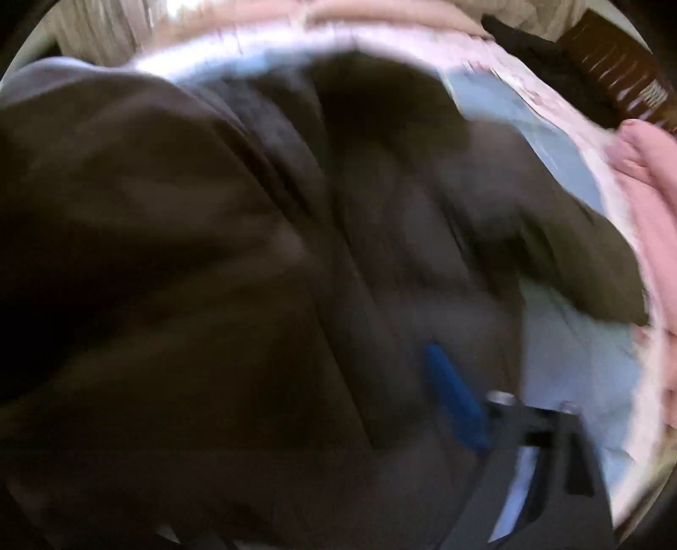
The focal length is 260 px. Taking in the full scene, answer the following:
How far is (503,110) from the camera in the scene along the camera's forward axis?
292 millimetres

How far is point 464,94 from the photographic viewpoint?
30.1 cm

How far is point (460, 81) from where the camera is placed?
1.023 ft

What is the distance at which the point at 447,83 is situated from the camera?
31.0 cm

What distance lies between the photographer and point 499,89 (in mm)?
316
